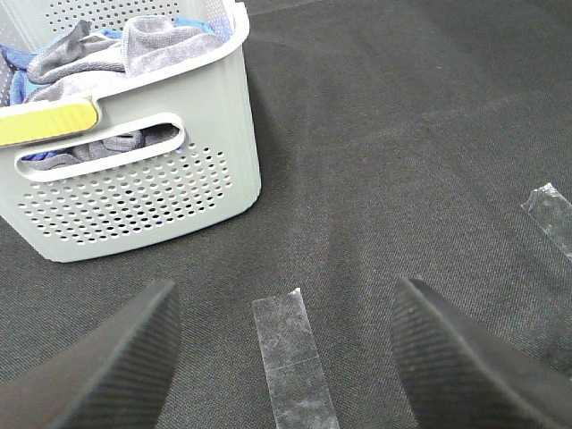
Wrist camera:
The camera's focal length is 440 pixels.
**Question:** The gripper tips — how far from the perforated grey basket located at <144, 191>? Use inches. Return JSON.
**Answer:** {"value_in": 11.2}

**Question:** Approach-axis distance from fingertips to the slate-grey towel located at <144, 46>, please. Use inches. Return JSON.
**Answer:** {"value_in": 14.2}

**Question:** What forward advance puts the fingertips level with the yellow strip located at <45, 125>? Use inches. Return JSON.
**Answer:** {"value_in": 7.5}

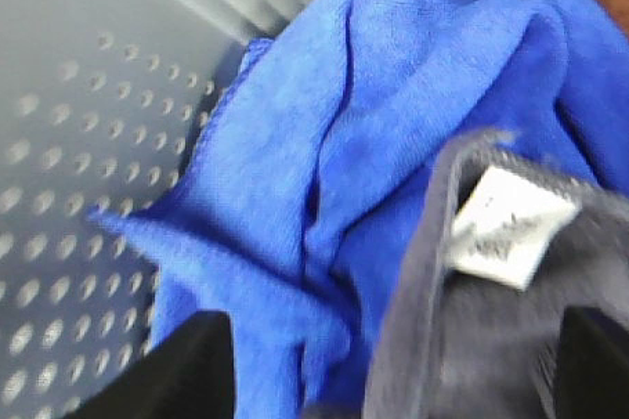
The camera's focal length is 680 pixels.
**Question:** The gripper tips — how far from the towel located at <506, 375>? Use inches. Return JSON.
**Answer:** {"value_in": 2.1}

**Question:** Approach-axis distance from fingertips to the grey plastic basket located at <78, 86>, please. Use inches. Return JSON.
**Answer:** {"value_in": 2.4}

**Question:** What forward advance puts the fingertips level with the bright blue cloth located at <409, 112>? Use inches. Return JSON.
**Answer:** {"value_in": 3.4}

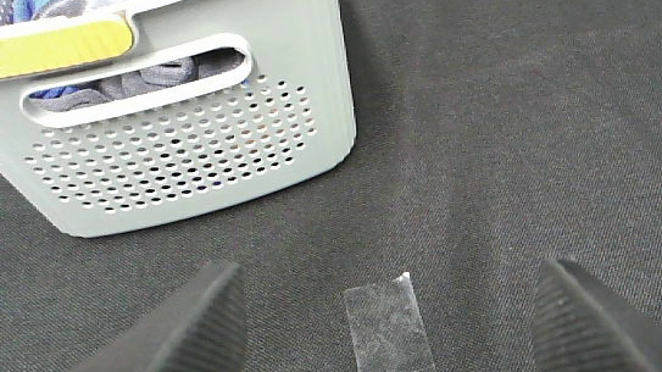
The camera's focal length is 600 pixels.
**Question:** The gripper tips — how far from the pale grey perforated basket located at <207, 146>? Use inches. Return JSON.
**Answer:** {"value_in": 11.3}

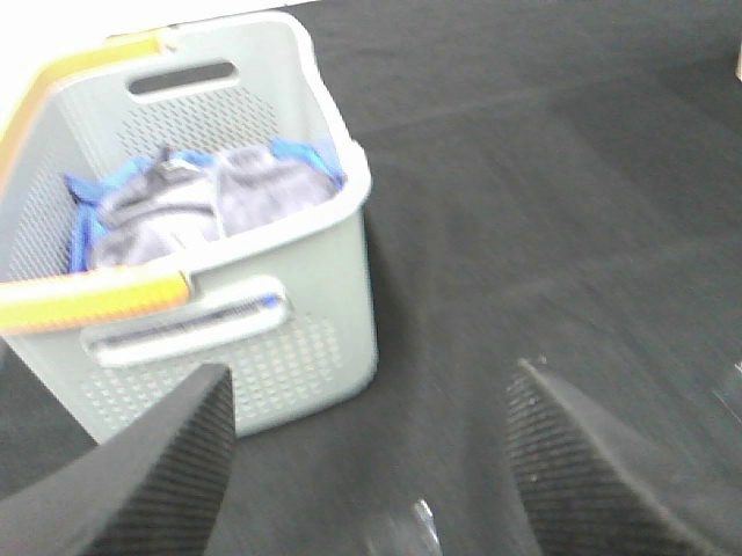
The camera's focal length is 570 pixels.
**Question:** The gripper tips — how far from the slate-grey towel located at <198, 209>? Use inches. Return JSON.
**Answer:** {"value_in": 15.2}

